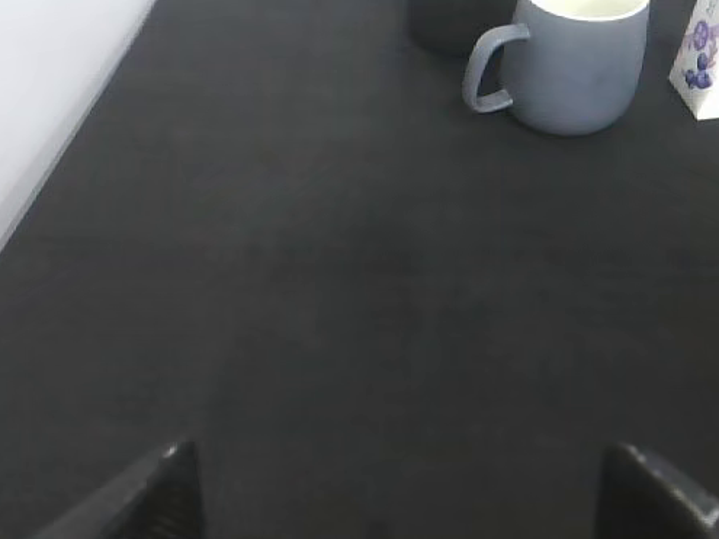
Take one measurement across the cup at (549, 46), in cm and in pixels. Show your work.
True size ≈ 10.3 cm
Endpoints: (482, 35), (641, 63)
Apparent size = sqrt((641 - 482)^2 + (63 - 35)^2) = 161 px
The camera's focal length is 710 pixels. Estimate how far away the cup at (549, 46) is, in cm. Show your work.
Depth = focal length * true size / apparent size = 710 * 10.3 / 161 = 45.4 cm
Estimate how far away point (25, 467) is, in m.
0.314
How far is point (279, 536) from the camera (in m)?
0.292
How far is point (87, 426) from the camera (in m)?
0.327
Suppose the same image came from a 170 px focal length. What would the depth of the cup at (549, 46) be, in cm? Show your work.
Depth = focal length * true size / apparent size = 170 * 10.3 / 161 = 10.9 cm
